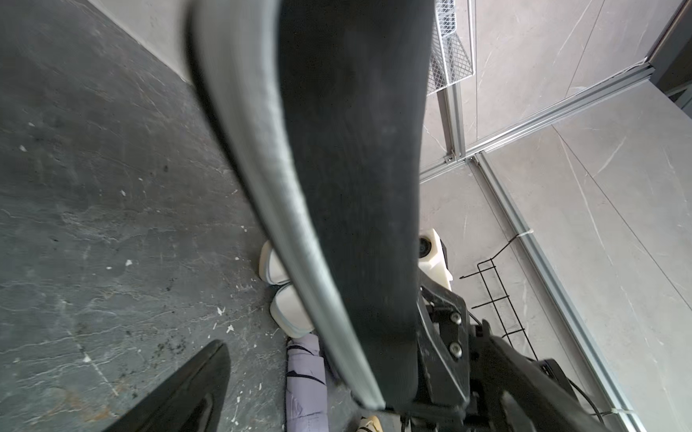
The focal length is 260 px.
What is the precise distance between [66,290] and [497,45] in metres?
0.739

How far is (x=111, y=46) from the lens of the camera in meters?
0.327

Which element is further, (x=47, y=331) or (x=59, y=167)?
(x=59, y=167)

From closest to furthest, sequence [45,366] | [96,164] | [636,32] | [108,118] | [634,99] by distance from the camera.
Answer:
[45,366]
[96,164]
[108,118]
[636,32]
[634,99]

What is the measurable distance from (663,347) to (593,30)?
2.153 ft

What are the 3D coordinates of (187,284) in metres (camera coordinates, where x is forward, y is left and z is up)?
(0.308, 0.178, -0.072)

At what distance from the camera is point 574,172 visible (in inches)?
27.56

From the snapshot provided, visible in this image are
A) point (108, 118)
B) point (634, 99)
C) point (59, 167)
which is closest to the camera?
point (59, 167)

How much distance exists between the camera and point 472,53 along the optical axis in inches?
20.87

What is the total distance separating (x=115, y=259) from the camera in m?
0.253

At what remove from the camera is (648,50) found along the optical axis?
2.132 feet

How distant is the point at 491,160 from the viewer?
0.806 meters

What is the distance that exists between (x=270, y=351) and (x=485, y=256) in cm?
61.6

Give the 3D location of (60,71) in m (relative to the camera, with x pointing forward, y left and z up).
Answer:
(0.267, 0.281, 0.134)

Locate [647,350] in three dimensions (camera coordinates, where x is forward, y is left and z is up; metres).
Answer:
(0.546, -0.640, -0.267)

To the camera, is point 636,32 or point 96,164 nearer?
point 96,164

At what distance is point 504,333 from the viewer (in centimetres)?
66.5

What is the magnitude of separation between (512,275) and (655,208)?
13.79 inches

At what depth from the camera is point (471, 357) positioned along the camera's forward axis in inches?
6.92

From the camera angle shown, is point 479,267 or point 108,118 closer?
point 108,118

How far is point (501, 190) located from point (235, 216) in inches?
27.88

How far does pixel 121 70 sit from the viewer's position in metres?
0.328

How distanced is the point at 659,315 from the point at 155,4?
41.57 inches
